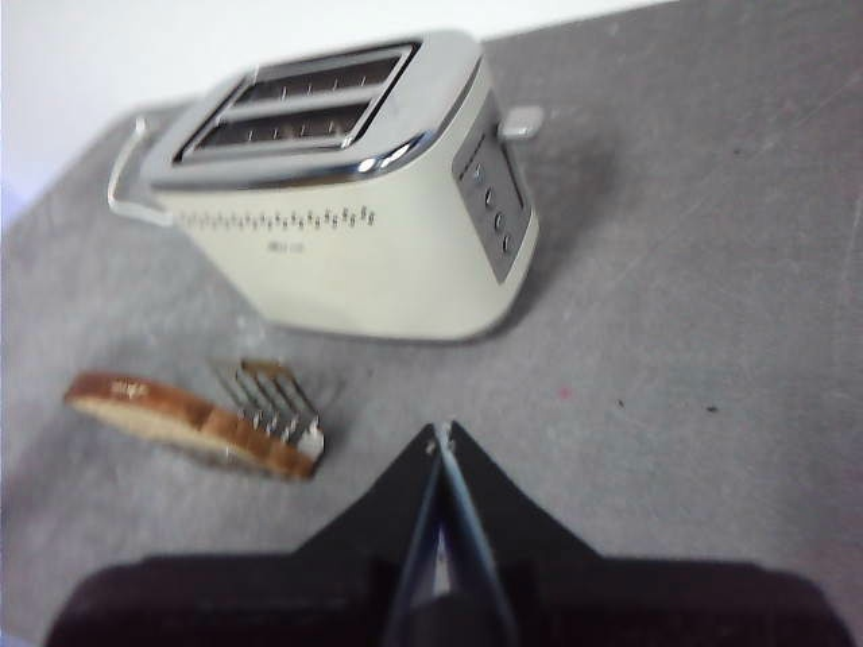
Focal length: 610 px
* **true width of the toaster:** 9.7 inches.
